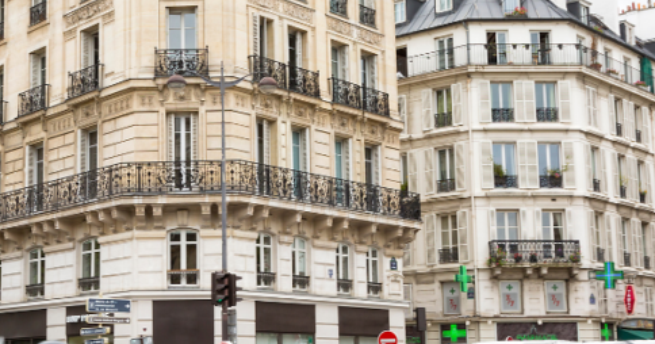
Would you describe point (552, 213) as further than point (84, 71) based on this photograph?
Yes

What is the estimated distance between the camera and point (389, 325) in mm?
32653

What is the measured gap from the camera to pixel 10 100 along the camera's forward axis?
106ft

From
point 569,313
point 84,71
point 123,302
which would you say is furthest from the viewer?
point 569,313

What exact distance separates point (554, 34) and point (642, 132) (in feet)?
23.3

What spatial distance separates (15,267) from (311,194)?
30.6 feet

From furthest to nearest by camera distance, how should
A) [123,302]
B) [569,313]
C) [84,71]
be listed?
[569,313] > [84,71] > [123,302]

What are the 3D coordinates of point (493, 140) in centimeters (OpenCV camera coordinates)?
(659, -124, 4356)

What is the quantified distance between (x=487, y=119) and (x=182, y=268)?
19.5m

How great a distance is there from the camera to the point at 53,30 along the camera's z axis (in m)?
30.9

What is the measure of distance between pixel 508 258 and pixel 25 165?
19.7 meters

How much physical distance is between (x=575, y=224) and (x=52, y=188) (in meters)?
22.2

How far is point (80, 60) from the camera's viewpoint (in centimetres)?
3003

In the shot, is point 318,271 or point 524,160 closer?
point 318,271

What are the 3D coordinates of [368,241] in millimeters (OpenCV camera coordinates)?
(1236, 2123, 32227)

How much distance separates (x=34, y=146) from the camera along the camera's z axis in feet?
103

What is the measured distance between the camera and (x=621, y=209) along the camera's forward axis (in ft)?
150

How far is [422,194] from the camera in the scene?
44.3 metres

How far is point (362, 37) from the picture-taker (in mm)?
33245

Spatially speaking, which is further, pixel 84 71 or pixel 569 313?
pixel 569 313

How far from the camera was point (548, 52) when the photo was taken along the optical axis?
146 ft

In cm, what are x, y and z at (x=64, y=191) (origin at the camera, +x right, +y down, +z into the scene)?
(-754, 54, 2961)

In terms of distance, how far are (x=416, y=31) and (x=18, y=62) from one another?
19.0m
